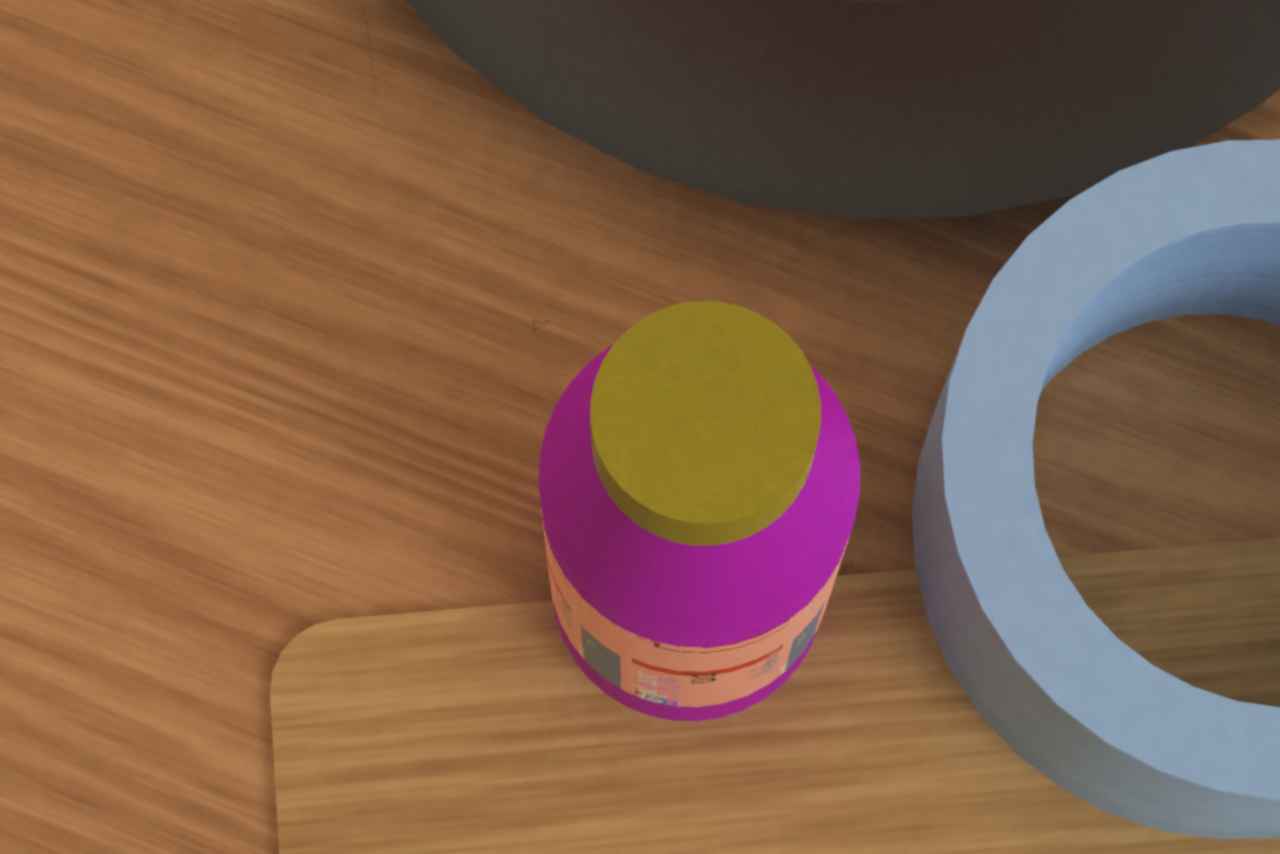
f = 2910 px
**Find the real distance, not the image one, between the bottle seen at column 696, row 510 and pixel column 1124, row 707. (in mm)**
91

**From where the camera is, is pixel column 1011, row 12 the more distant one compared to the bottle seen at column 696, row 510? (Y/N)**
Y.

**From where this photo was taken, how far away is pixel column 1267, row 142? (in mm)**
454

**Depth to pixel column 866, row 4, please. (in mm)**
508

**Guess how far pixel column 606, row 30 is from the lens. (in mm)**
498

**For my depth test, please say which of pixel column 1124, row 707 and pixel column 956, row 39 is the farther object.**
pixel column 956, row 39

